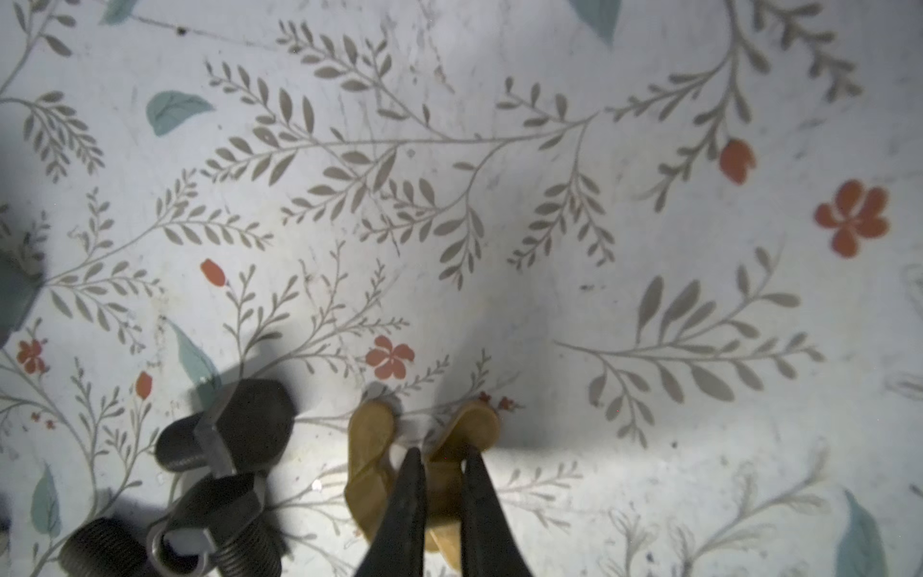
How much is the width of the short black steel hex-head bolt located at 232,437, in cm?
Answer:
2.1 centimeters
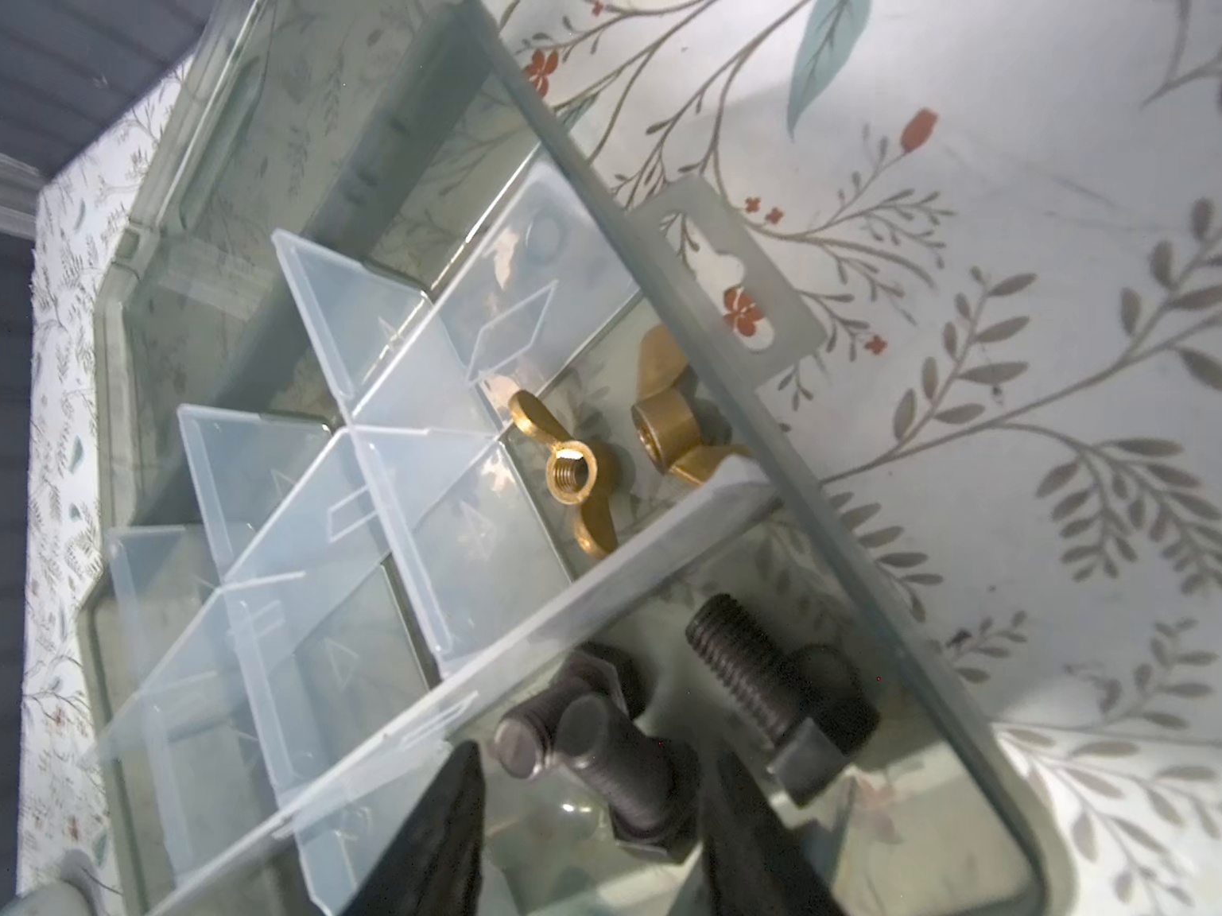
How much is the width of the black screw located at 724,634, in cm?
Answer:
1.4 centimeters
